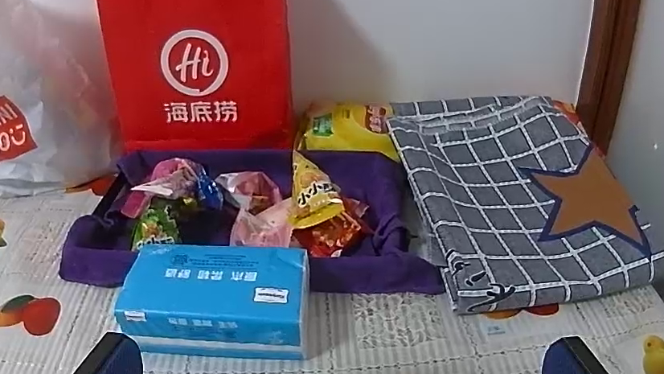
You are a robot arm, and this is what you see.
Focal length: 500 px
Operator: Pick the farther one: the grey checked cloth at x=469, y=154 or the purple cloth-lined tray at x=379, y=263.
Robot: The grey checked cloth.
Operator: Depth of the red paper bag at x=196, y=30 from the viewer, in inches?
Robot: About 21.1 in.
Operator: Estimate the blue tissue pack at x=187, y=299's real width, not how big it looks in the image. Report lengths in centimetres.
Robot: About 9.3 cm.
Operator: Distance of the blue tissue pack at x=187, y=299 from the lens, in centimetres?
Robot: About 37.7 cm.
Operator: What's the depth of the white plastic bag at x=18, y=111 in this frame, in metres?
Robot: About 0.523 m.
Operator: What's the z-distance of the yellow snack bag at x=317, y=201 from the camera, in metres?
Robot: About 0.482 m.
